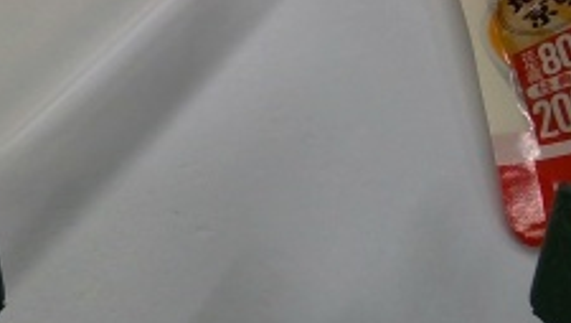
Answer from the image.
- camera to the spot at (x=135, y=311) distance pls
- It's about 13.7 centimeters away.
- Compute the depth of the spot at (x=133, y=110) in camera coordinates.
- It's about 17.3 centimeters away.
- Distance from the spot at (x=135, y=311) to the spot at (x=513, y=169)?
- That's roughly 10.1 centimeters.
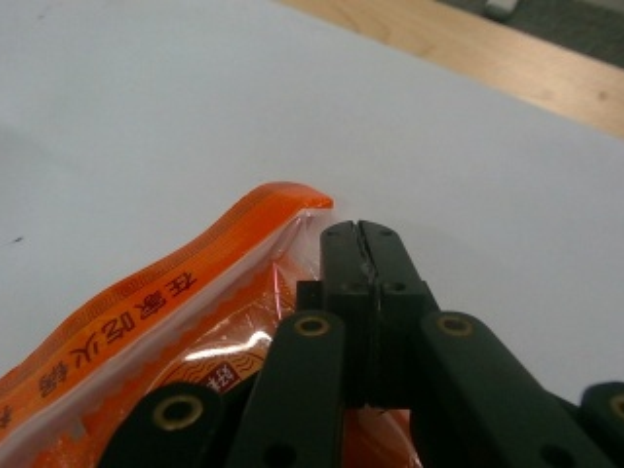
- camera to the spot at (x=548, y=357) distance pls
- It's about 11.6 centimeters away.
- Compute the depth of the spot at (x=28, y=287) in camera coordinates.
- It's about 12.4 centimeters away.
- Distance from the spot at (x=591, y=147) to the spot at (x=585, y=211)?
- That's roughly 2.7 centimeters.
